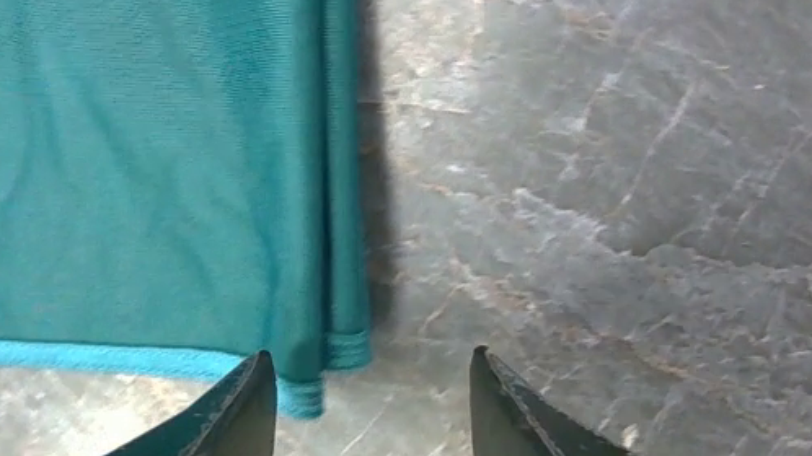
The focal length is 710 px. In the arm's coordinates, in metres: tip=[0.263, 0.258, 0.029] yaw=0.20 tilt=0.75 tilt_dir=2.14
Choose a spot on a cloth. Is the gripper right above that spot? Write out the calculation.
Cloth: pixel (25, 82)
Going straight down, the gripper lands at: (402, 341)
Gap right in the picture ≈ -0.107 m
Gap up in the picture ≈ 0.063 m
Picture right, in the arm's axes = (cos(yaw), sin(yaw)) = (cos(0.20), sin(0.20)) = (0.980, 0.199)
Picture up, in the arm's axes = (-sin(yaw), cos(yaw)) = (-0.199, 0.980)
Move = gap right × picture right + gap up × picture up = -0.107 × (0.980, 0.199) + 0.063 × (-0.199, 0.980) = (-0.117, 0.040) m
Goal = tip + move = (0.263, 0.258) + (-0.117, 0.040) = (0.146, 0.298) m
Distance to move = √((-0.117)² + 0.040²) = 0.124 m
Lined up (within 0.02 m)? 0.124 ≥ 0.02, so no
